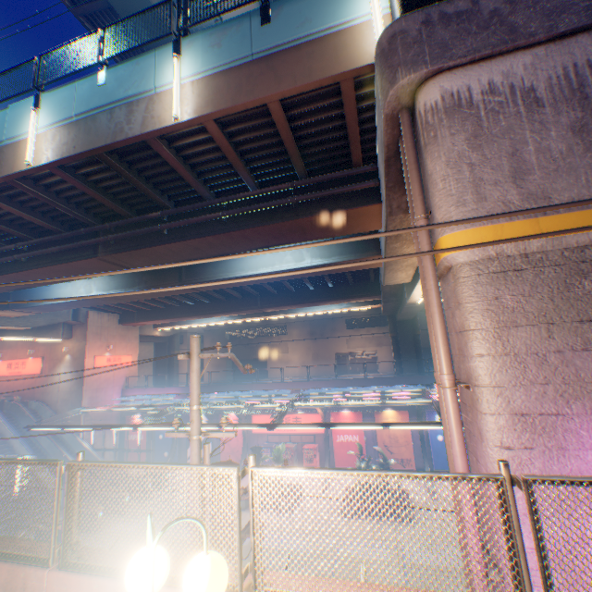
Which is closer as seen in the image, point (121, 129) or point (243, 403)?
point (121, 129)

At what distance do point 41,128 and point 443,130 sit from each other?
36.5ft

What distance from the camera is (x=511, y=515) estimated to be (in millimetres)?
2615

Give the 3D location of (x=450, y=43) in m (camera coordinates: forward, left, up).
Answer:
(4.98, -2.59, 4.24)

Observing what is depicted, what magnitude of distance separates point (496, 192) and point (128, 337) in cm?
3614

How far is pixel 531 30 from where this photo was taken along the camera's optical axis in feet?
15.3

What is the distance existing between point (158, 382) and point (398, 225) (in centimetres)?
4104

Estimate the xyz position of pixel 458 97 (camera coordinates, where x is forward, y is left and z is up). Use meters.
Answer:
(4.88, -2.67, 3.27)

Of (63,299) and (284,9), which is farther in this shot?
(284,9)

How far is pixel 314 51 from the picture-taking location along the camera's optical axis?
22.0 ft

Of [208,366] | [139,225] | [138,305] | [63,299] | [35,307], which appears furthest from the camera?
[208,366]

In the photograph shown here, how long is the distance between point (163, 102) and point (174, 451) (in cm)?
2825

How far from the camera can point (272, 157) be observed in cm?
929

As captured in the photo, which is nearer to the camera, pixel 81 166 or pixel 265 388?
pixel 81 166

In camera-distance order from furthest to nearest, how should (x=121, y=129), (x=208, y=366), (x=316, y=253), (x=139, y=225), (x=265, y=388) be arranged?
(x=208, y=366), (x=265, y=388), (x=316, y=253), (x=139, y=225), (x=121, y=129)

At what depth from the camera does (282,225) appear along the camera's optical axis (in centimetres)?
1027

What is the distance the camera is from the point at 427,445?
22812 millimetres

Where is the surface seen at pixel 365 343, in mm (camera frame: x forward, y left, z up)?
(45531, -10743, -7328)

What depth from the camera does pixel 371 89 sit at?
7172mm

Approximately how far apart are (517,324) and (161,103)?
30.6ft

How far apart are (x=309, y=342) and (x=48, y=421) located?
34.6 meters

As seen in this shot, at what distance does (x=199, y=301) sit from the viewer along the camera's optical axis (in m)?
29.7

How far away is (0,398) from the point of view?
30000 millimetres
